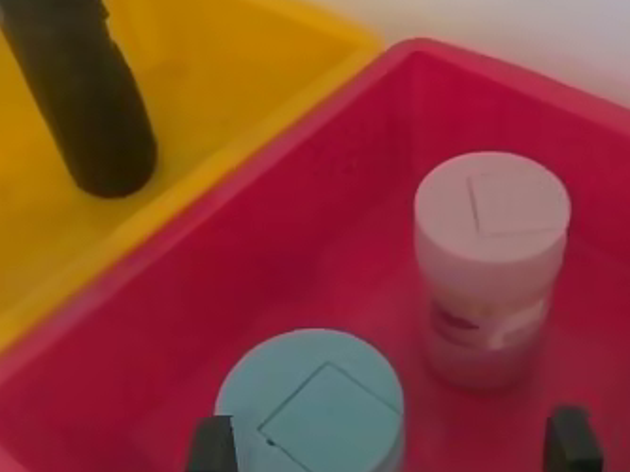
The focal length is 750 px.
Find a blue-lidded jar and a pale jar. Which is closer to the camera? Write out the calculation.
Blue-lidded jar: at (312, 425), depth ≈ 19.0 cm
Pale jar: at (491, 269), depth ≈ 22.7 cm
Depths: 19.0 < 22.7
Answer: blue-lidded jar
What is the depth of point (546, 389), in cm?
28.6
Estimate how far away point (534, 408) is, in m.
0.281
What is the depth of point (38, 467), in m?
0.247
